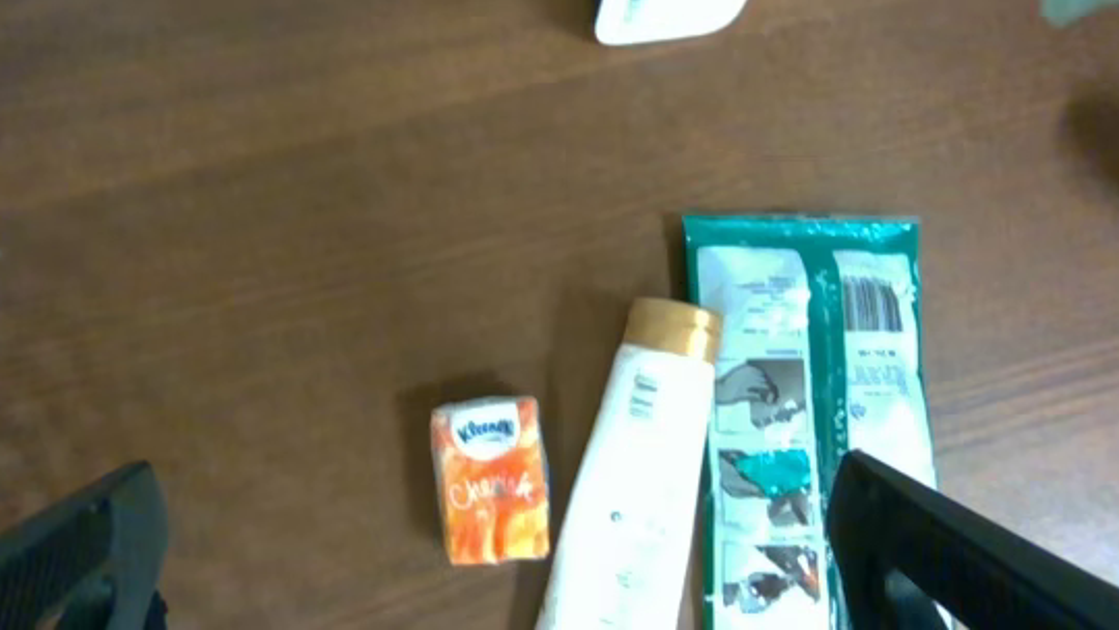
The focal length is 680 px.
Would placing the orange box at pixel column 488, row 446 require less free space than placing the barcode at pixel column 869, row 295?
no
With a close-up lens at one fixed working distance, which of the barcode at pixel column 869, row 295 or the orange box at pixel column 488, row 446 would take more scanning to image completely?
the orange box
